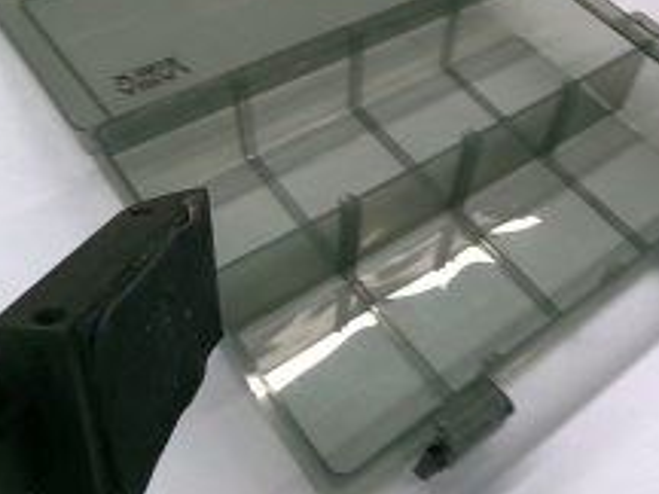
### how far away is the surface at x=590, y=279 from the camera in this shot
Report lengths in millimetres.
The depth is 226 millimetres.

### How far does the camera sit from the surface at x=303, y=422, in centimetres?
About 19.9 centimetres from the camera.

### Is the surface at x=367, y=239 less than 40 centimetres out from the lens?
Yes.

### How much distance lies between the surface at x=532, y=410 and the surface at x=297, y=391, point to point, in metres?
I'd say 0.072 metres.

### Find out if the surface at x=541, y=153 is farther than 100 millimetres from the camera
Yes.

